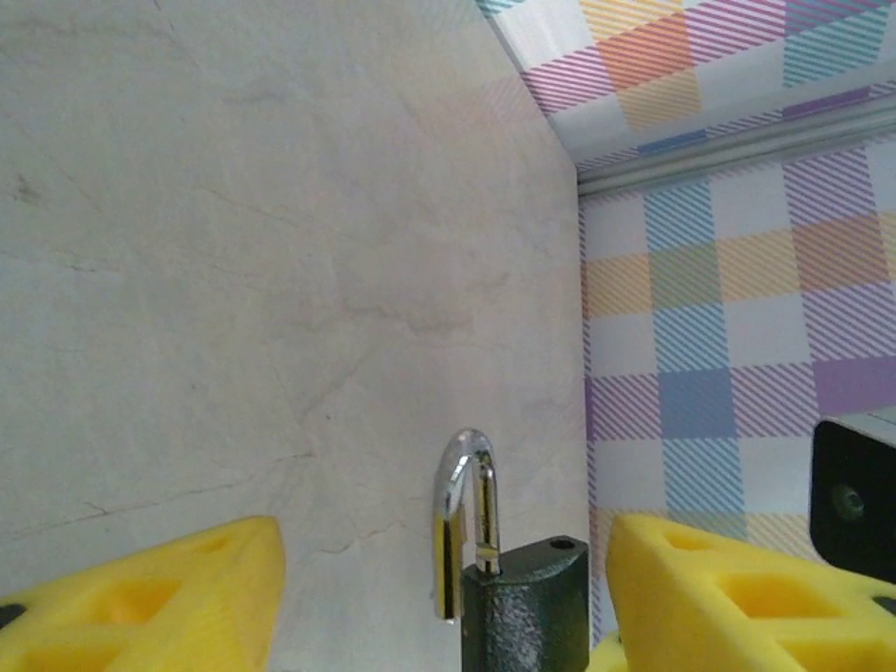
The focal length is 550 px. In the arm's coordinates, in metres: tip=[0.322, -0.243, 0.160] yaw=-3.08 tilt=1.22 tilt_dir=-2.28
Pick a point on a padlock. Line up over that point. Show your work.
Padlock: pixel (518, 601)
Going straight down, the gripper lands at: (9, 529)
Gap right in the picture ~ 0.022 m
Gap up in the picture ~ -0.011 m
Picture right, in the arm's axes = (cos(yaw), sin(yaw)) = (cos(-3.08), sin(-3.08)) = (-0.998, -0.062)
Picture up, in the arm's axes = (-sin(yaw), cos(yaw)) = (0.062, -0.998)
Move = gap right * picture right + gap up * picture up = 0.022 * (-0.998, -0.062) + (-0.011) * (0.062, -0.998) = (-0.023, 0.010) m
New position = tip + move = (0.322, -0.243) + (-0.023, 0.010) = (0.299, -0.233) m
Distance to move = sqrt((-0.023)**2 + 0.010**2) = 0.025 m
Lined up already (within 0.02 m)? 0.025 >= 0.02, so no
